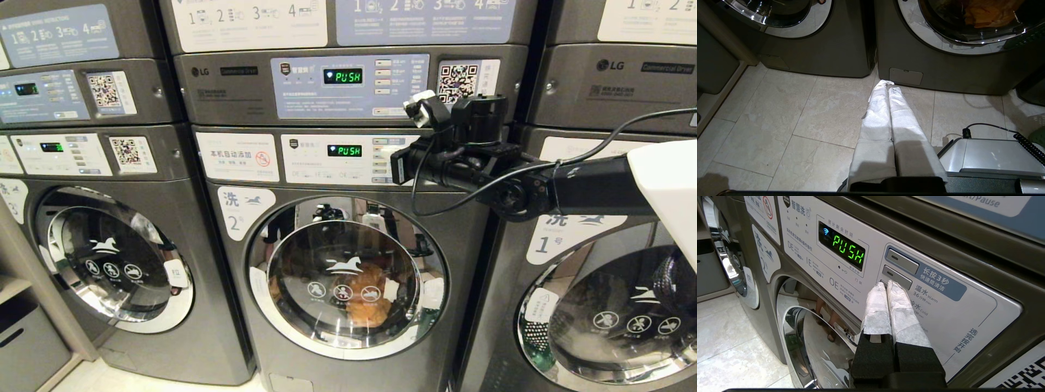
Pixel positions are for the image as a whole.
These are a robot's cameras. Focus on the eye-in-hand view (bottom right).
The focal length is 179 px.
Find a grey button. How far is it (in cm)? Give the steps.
Pixel: (896, 276)
Edges: (882, 269), (911, 286)
Apparent size = √((911 - 882)² + (286 - 269)²) = 34 px
Actual size ≈ 2.7 cm
Depth = focal length × actual size / apparent size = 179 × 2.7 / 34 = 14.2 cm
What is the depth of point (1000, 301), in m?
0.110
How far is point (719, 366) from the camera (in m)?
1.082
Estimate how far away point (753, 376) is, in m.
1.053
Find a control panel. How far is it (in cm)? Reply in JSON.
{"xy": [914, 285], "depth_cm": 14.3}
